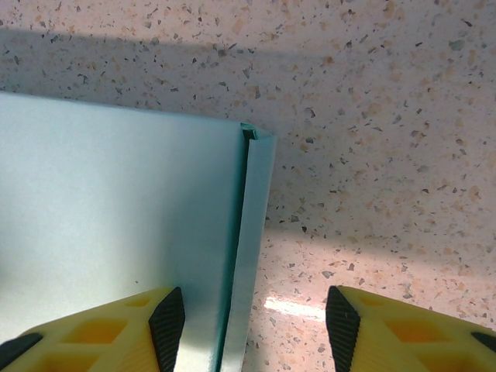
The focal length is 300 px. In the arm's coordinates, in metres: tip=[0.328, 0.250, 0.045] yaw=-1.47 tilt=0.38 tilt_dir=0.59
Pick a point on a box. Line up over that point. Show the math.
Box: pixel (126, 201)
Going straight down, the gripper lands at: (269, 260)
Offset right in the picture ~ -0.040 m
Offset up in the picture ~ 0.031 m
Picture right, in the arm's axes = (cos(yaw), sin(yaw)) = (cos(-1.47), sin(-1.47)) = (0.101, -0.995)
Picture up, in the arm's axes = (-sin(yaw), cos(yaw)) = (0.995, 0.101)
Move = offset right * picture right + offset up * picture up = -0.040 * (0.101, -0.995) + 0.031 * (0.995, 0.101) = (0.027, 0.043) m
New position = tip + move = (0.328, 0.250) + (0.027, 0.043) = (0.355, 0.293) m
Length of the move = sqrt(0.027**2 + 0.043**2) = 0.051 m
Lined up before the move (within 0.02 m)? 0.051 >= 0.02, so no
